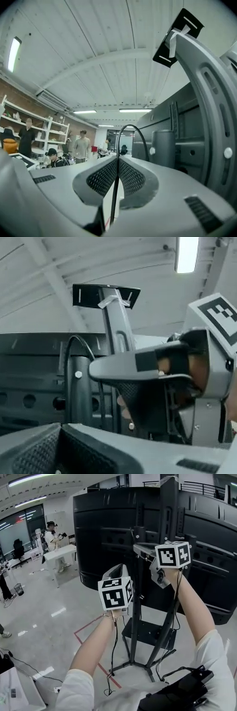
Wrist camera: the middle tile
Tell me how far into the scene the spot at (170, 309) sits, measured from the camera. 93.3 inches
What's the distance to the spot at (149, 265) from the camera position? 61.8 inches
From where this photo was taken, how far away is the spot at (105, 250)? 50.1 inches
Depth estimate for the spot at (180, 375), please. 5.2 inches
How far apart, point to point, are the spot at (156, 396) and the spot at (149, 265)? 73.5 inches
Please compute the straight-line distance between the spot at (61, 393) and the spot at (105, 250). 63.3 inches
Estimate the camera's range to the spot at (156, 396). 5.8 inches
